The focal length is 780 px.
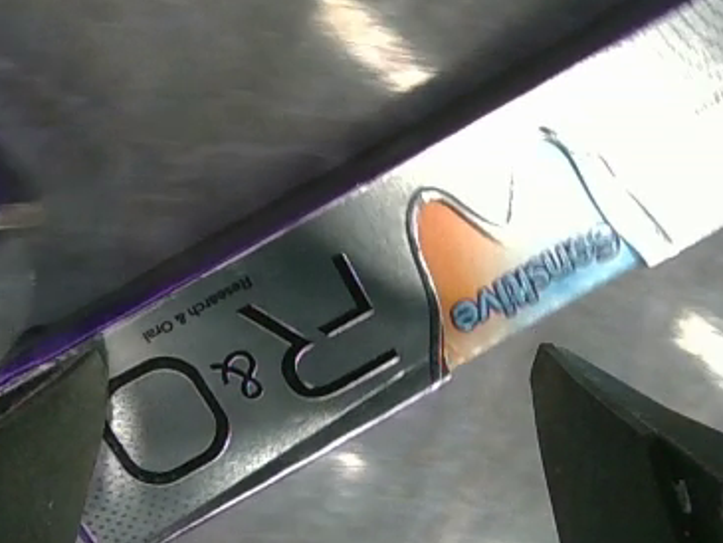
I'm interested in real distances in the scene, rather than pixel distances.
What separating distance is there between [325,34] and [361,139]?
2.6 cm

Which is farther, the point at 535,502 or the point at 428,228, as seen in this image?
the point at 535,502

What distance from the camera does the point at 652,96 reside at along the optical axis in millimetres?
161

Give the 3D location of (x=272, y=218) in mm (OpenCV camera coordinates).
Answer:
(-19, -11, 167)

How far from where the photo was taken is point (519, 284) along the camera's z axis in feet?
0.542

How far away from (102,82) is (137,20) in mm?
16

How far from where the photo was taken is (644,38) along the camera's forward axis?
0.158 m

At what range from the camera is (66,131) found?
0.173 metres

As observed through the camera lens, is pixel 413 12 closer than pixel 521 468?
Yes

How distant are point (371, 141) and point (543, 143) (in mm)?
46

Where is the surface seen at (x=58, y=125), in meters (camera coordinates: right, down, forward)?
(-0.069, -0.033, 0.172)

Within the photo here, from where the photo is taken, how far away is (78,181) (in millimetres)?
176

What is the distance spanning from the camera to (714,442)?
9.9 cm

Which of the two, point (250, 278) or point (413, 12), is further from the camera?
point (413, 12)

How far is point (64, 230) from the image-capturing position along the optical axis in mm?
178

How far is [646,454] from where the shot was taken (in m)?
0.098

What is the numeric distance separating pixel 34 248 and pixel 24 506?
85 mm

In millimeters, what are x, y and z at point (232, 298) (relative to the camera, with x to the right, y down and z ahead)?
(-26, 5, 153)

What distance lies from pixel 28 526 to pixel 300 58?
0.385 ft

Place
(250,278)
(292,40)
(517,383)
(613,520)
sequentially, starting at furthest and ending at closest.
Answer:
1. (517,383)
2. (292,40)
3. (250,278)
4. (613,520)

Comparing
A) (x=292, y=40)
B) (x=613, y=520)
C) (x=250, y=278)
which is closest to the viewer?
(x=613, y=520)

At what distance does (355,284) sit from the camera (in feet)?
0.518

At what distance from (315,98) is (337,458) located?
0.308 ft
